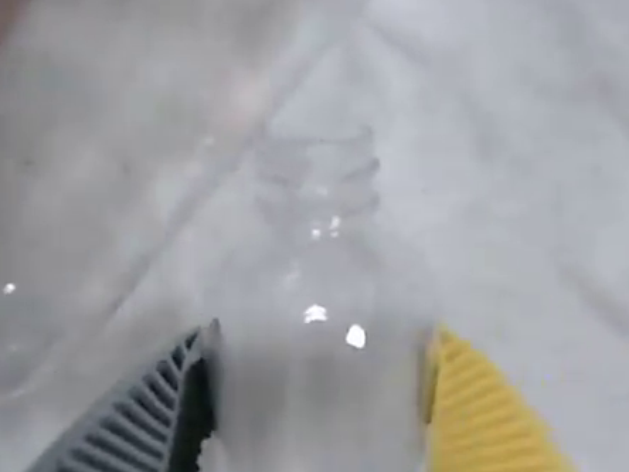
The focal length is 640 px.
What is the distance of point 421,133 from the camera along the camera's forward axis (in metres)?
0.110

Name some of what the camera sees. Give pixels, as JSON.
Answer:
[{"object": "clear open-necked plastic bottle", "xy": [319, 243]}]

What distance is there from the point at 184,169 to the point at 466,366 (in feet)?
0.197

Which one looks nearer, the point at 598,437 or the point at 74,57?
the point at 74,57

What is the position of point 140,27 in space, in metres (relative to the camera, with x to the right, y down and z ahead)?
(-0.027, -0.033, 0.100)

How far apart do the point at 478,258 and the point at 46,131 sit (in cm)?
8.0

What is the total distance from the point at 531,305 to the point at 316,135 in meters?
0.055

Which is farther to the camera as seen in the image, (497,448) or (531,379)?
(531,379)

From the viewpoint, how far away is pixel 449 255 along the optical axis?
121mm

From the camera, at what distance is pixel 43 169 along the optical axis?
0.358ft

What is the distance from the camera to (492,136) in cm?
11.2

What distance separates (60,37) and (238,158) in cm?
3.4

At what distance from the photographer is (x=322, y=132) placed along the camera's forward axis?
0.358 feet

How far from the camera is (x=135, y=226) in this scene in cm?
11.5

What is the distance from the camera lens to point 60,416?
134 millimetres

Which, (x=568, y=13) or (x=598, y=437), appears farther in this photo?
(x=598, y=437)

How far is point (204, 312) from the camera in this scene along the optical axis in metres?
0.121

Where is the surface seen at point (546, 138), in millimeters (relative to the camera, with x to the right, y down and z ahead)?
(39, -17, 112)
